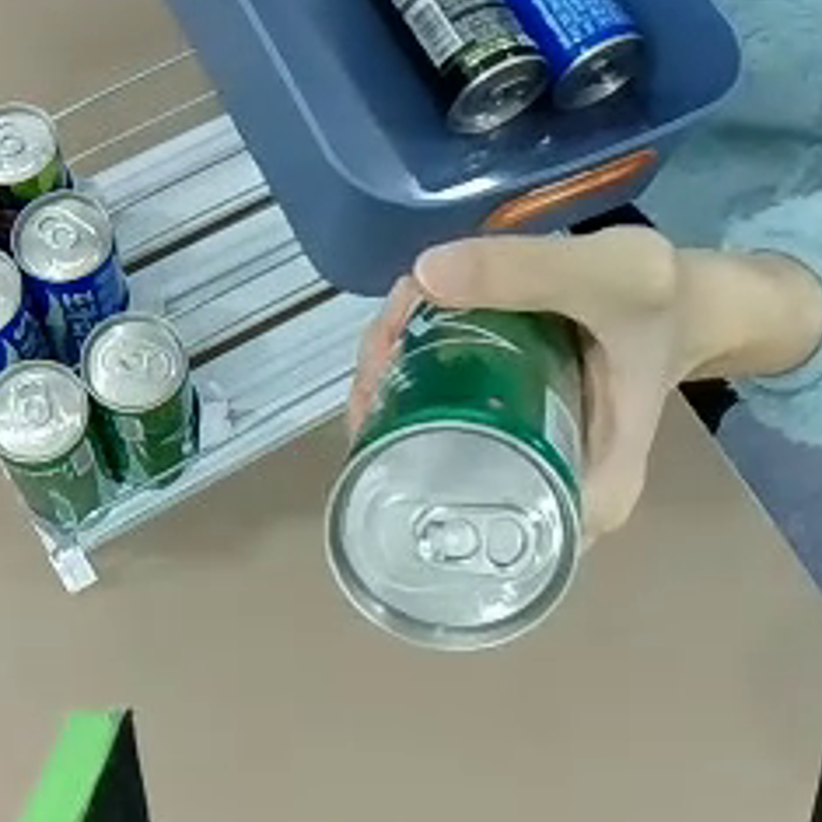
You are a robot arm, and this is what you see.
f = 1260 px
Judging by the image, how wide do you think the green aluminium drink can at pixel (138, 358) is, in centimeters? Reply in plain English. About 4.9 cm, judging by the image.
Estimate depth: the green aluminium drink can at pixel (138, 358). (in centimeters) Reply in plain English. Maybe 58.8 cm.
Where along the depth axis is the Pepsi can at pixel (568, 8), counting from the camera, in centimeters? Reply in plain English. Around 54.1 cm.
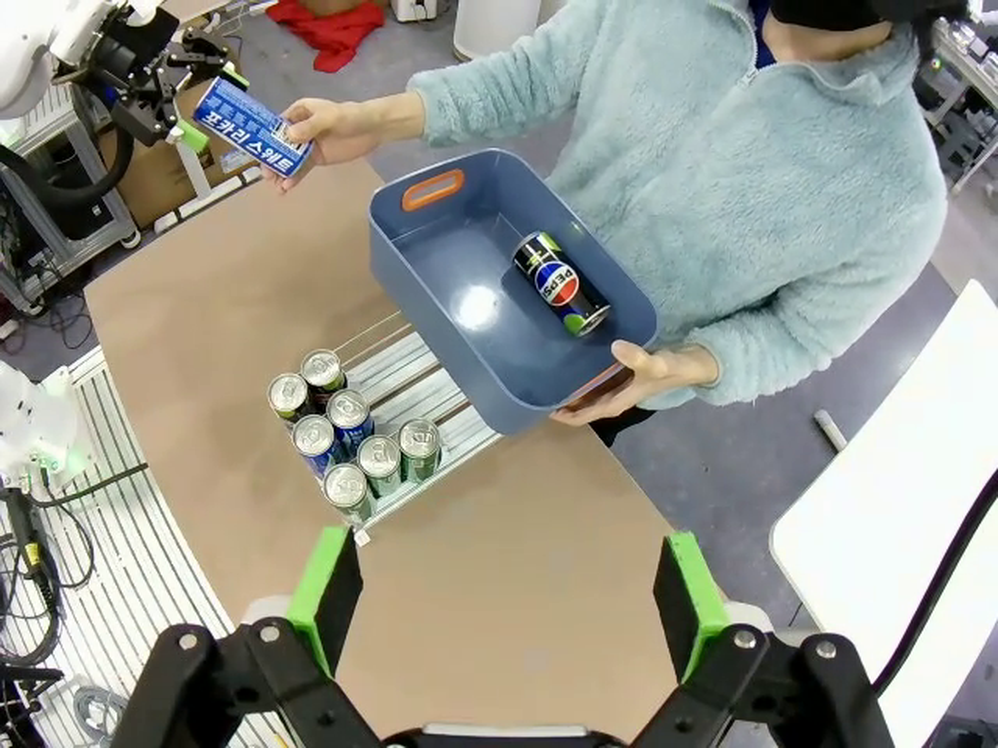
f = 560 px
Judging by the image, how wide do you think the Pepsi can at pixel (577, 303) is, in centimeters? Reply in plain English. About 4.6 cm, judging by the image.
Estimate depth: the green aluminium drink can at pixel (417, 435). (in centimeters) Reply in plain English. Maybe 66.2 cm.
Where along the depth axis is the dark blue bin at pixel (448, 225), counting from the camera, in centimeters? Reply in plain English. Around 65.9 cm.
